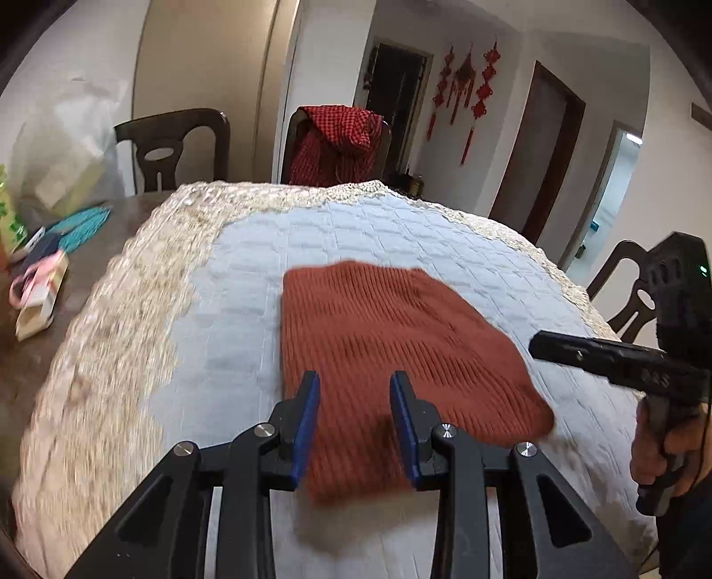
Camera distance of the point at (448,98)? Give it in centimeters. 224.7
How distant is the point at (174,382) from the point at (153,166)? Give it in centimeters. 66.5
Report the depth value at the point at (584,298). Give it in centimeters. 38.2
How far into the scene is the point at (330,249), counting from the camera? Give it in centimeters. 33.0
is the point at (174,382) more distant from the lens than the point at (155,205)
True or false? false
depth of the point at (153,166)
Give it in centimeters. 50.5
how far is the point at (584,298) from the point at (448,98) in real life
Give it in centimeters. 301.9
